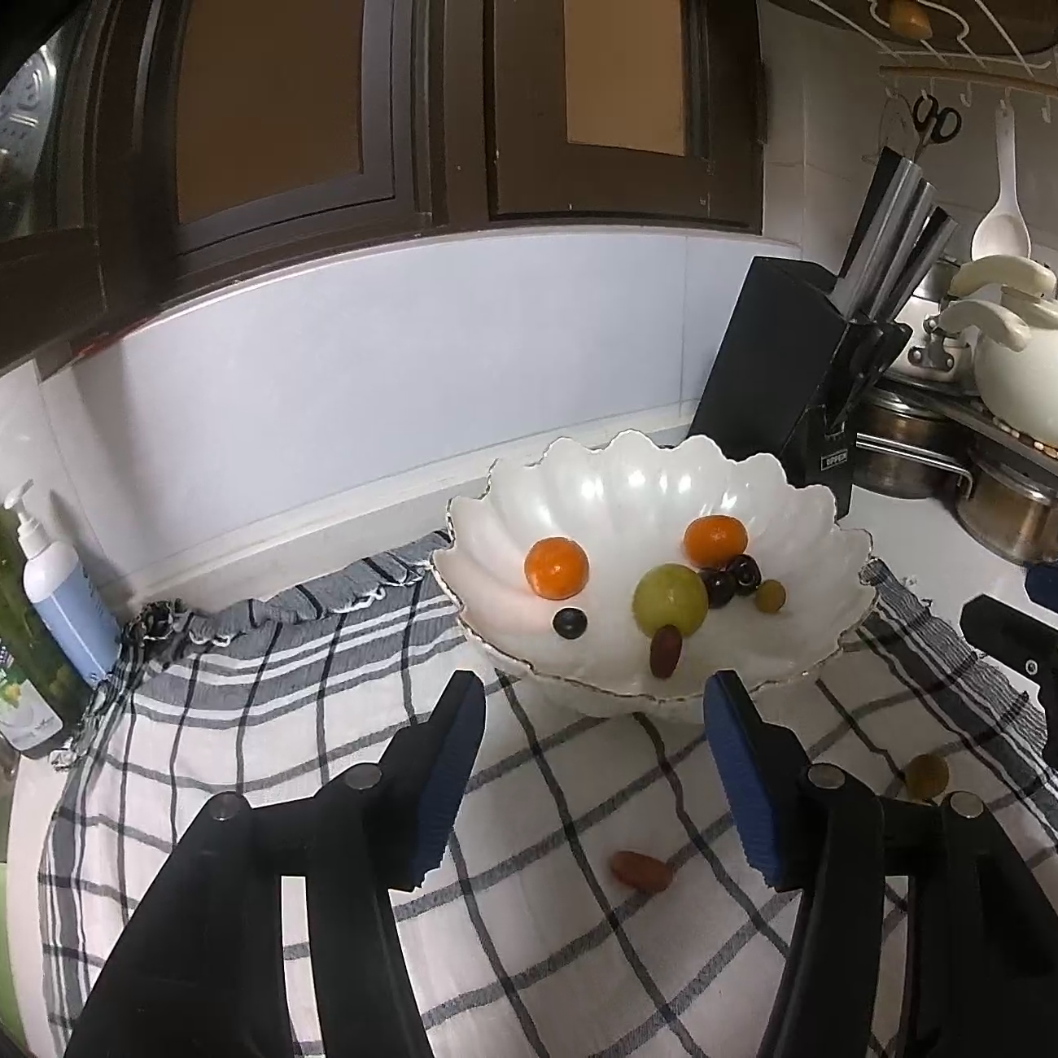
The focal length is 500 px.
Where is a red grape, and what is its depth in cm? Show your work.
Pixel: (666, 652)
Endpoints: (661, 678), (669, 625)
Size in pixels = √((669 − 661)² + (678 − 625)²) = 54 px
Actual size ≈ 3.2 cm
Depth = focal length × actual size ÷ size in pixels = 500 × 3.2 ÷ 54 = 29.6 cm
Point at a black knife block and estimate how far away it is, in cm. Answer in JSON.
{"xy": [786, 391], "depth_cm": 36.7}
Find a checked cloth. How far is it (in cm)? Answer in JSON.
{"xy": [274, 733], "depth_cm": 25.7}
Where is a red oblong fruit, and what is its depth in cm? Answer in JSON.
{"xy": [640, 872], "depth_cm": 19.3}
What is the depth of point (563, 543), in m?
0.344
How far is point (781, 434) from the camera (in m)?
0.388
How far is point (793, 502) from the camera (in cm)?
36.9
